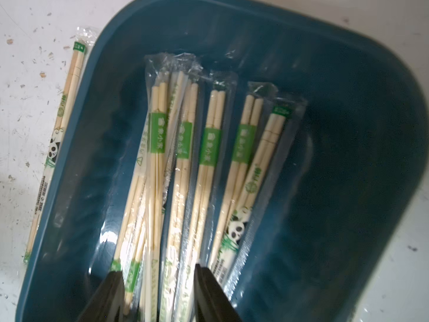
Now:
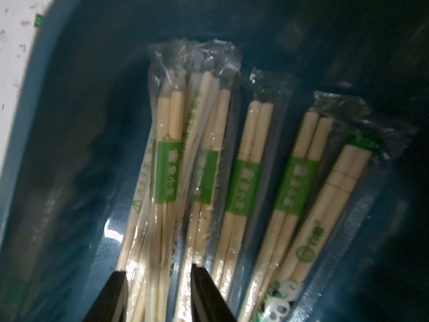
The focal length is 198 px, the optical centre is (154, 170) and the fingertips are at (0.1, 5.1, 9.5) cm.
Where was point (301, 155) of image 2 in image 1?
[245, 123]
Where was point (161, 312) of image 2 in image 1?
[156, 238]
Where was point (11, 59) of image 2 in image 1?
[56, 70]
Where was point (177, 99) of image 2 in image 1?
[163, 87]
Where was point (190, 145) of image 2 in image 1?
[172, 116]
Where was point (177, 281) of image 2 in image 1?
[168, 217]
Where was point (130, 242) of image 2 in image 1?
[135, 187]
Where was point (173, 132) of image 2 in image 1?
[161, 108]
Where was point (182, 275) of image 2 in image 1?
[172, 211]
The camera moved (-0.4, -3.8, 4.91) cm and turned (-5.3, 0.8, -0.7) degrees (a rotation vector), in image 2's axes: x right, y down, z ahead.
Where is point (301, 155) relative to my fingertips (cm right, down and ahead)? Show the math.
In image 1: (245, 123)
Lens distortion: small
With the camera's turn undone = (245, 123) rotated by (5.3, -0.8, 0.7) degrees = (245, 105)
Disparity in x = 245 − 301 = -56 px
Pixels from centre = 245 − 154 = 91 px
Depth = (focal length × move right − pixels from centre × move ahead) / disparity = (198 × (-0.4) − 91 × 4.91) / (-56) = (-79.2 − 446.81) / (-56) = -526.01 / (-56) = 9.4 cm
Right of the camera = (x − centre x) × depth / focal length = (301 − 154) × 9.4 / 198 = 7.0 cm
Down from the camera = (y − centre y) × depth / focal length = (155 − 170) × 9.4 / 198 = -0.7 cm
From the fingertips = (right, down, depth) − fingertips = (7.0, -0.7, 9.4) − (0.1, 5.1, 9.5) = (6.9, -5.8, -0.1) cm
Between the fingers? no
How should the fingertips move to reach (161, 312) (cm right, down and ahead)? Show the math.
In image 1: (156, 238)
Lens distortion: small
With the camera's turn undone = (156, 238) rotated by (5.3, -0.8, 0.7) degrees = (153, 218)
Disparity in y = 218 − 312 = -94 px
Pixels from centre = 218 − 170 = 48 px
Depth = (focal length × move down − pixels from centre × move ahead) / disparity = (198 × (-3.8) − 48 × 4.91) / (-94) = (-752.4 − 235.68) / (-94) = -988.08 / (-94) = 10.5 cm
Right of the camera ≈ 0.3 cm
Down from the camera ≈ 7.0 cm
From the fingertips = (right, down, depth) − fingertips = (0.3, 7.0, 10.5) − (0.1, 5.1, 9.5) = (0.2, 1.9, 1.0) cm
Between the fingers? no
